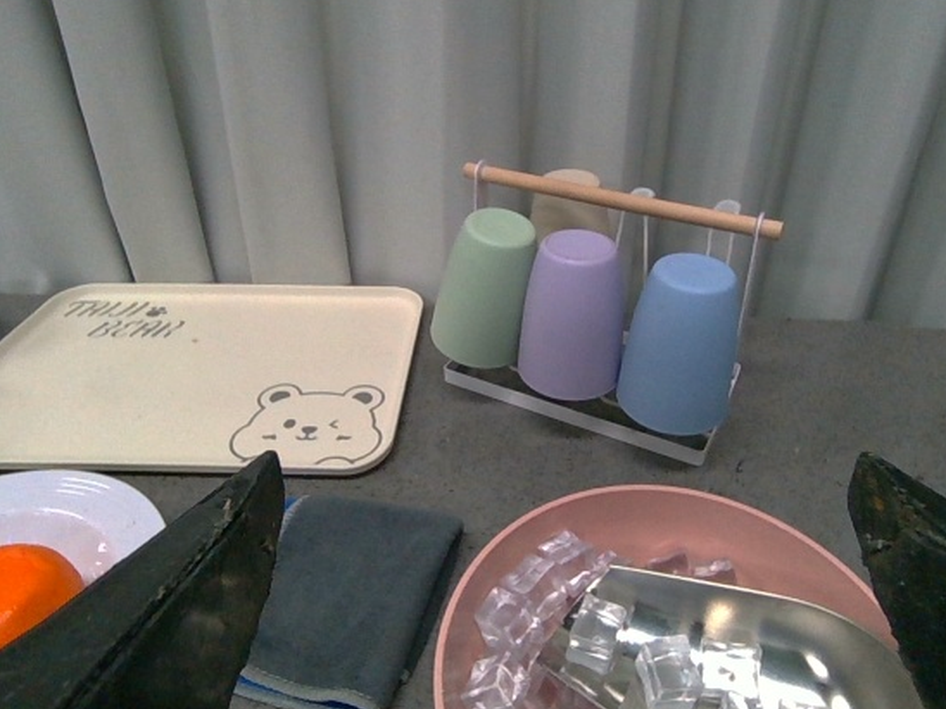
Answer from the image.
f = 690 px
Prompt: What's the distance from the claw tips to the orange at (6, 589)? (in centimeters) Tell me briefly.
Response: The orange at (6, 589) is located 38.5 cm from the end effector's fingertips.

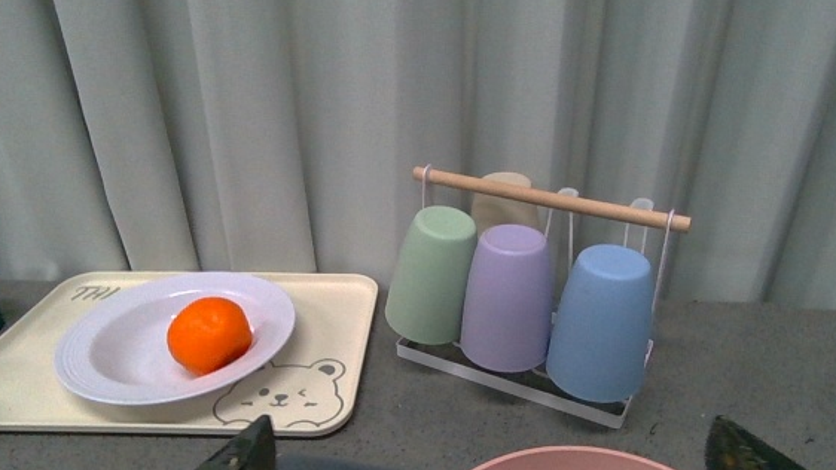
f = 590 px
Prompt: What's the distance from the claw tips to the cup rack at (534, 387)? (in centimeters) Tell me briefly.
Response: The cup rack at (534, 387) is located 44.9 cm from the end effector's fingertips.

